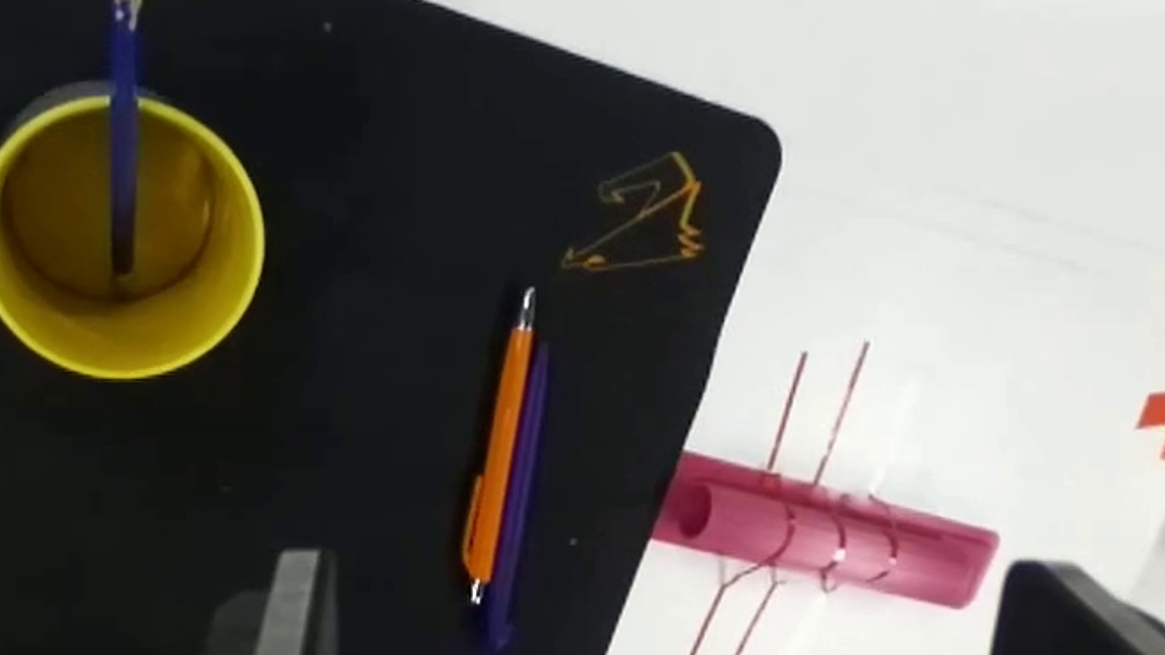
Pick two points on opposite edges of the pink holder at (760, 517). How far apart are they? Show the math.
True size ≈ 4.2 cm
Edge pixels: (816, 575), (838, 492)
Apparent size = √((838 - 816)² + (575 - 492)²) = 86 px
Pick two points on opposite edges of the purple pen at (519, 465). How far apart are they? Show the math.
True size ≈ 13.7 cm
Edge pixels: (492, 648), (538, 344)
Apparent size = √((538 - 492)² + (648 - 344)²) = 307 px
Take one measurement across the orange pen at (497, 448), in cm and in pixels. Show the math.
True size ≈ 13.6 cm
Edge pixels: (471, 600), (524, 293)
Apparent size = √((524 - 471)² + (600 - 293)²) = 312 px
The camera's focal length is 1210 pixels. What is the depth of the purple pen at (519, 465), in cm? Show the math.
Depth = focal length × true size / apparent size = 1210 × 13.7 / 307 = 54.0 cm
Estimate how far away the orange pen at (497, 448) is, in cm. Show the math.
Depth = focal length × true size / apparent size = 1210 × 13.6 / 312 = 52.7 cm
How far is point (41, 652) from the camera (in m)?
0.487
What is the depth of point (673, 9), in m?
0.470
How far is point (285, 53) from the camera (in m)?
0.436
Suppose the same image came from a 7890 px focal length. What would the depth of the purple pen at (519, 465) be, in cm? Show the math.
Depth = focal length × true size / apparent size = 7890 × 13.7 / 307 = 352.1 cm
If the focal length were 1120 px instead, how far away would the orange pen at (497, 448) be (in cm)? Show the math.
Depth = focal length × true size / apparent size = 1120 × 13.6 / 312 = 48.8 cm
